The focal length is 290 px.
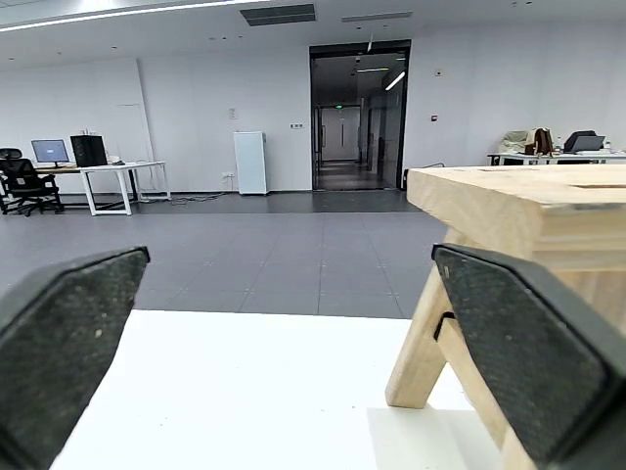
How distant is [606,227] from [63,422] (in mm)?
177

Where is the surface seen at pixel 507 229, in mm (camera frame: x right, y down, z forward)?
(85, -8, 128)

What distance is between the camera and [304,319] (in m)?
0.474

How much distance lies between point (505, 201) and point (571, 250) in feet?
0.103

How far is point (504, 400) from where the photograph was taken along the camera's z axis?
0.068 metres

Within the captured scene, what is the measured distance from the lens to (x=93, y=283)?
7.3cm

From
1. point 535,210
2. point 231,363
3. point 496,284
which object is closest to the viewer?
point 496,284

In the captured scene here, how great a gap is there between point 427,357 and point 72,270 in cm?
27.4

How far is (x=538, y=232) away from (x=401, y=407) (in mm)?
263

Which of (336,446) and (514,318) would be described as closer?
(514,318)

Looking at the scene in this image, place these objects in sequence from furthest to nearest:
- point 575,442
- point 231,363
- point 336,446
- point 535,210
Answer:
point 231,363
point 336,446
point 535,210
point 575,442

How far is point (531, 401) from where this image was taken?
60 millimetres

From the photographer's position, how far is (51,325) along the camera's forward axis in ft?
0.193

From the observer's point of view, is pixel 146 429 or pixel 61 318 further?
pixel 146 429

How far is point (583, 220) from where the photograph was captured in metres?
0.111

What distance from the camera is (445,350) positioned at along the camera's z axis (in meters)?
0.226

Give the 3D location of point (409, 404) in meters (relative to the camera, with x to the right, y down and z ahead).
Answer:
(0.100, 0.160, 0.304)

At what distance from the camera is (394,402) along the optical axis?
1.005ft

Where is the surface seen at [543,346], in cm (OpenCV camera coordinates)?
(4.5, 1.9, 5.7)

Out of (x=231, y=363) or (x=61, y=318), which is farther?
(x=231, y=363)

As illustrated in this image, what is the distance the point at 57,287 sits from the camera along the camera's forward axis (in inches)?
2.40

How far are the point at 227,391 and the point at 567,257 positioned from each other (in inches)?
13.51

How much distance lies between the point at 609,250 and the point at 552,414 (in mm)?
98
